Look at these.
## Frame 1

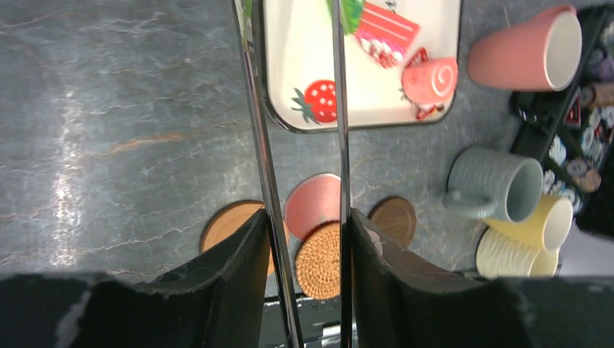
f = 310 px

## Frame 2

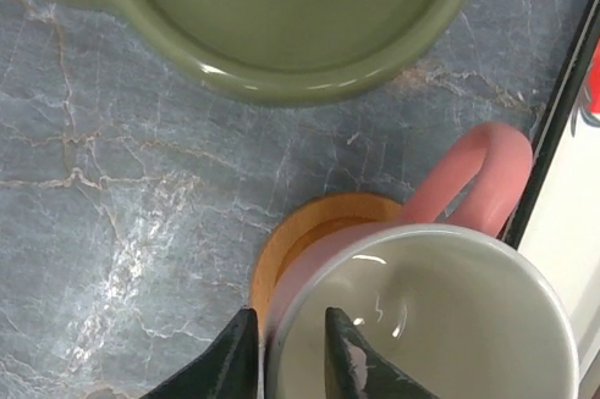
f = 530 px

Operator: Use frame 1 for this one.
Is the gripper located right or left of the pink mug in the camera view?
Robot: left
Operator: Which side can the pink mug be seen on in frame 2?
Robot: right
